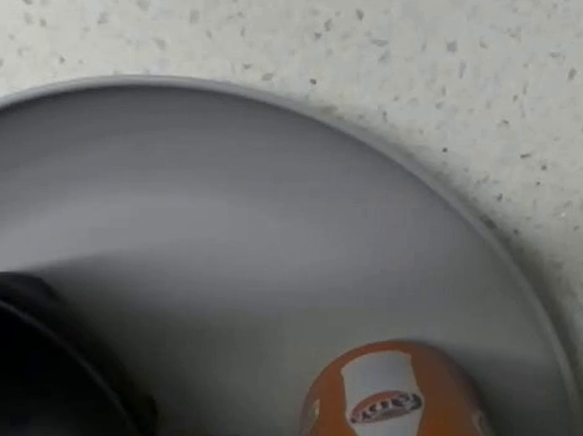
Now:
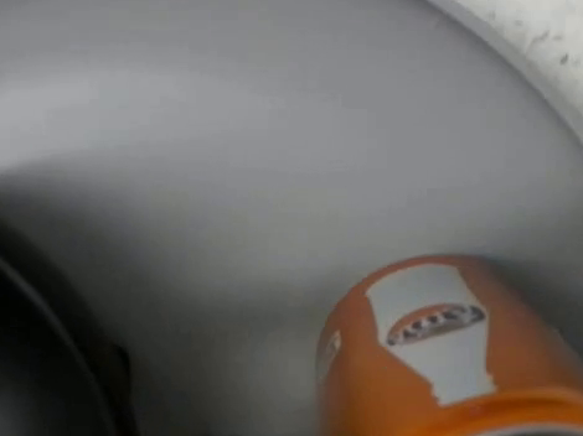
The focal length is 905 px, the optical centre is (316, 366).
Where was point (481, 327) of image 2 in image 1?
[417, 415]
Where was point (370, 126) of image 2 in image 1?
[349, 242]
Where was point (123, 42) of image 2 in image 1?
[164, 173]
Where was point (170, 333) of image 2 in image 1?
[189, 389]
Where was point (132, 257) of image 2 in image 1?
[162, 330]
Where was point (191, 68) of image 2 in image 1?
[215, 194]
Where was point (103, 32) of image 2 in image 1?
[149, 165]
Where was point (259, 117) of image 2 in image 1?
[265, 231]
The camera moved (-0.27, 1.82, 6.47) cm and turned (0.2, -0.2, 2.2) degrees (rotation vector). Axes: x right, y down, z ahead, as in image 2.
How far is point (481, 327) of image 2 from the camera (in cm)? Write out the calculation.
Match in image 1: (417, 415)
Lens distortion: small
Without the rotation = (417, 415) rotated by (-0.2, 0.2, -2.2) degrees = (422, 414)
Disparity in y = 414 - 327 = 87 px
Pixels from centre = 414 - 366 = 48 px
Depth = (focal length × move down - pixels from centre × move ahead) / disparity = (905 × 1.82 - 48 × 6.47) / 87 = (1647.1 - 310.56) / 87 = 1336.54 / 87 = 15.4 cm
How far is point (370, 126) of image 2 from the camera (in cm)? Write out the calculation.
Match in image 1: (349, 242)
Lens distortion: small
Without the rotation = (349, 242) rotated by (-0.2, 0.2, -2.2) degrees = (347, 244)
Disparity in y = 244 - 126 = 118 px
Pixels from centre = 244 - 366 = -122 px
Depth = (focal length × move down - pixels from centre × move ahead) / disparity = (905 × 1.82 - (-122) × 6.47) / 118 = (1647.1 - (-789.34)) / 118 = 2436.44 / 118 = 20.6 cm
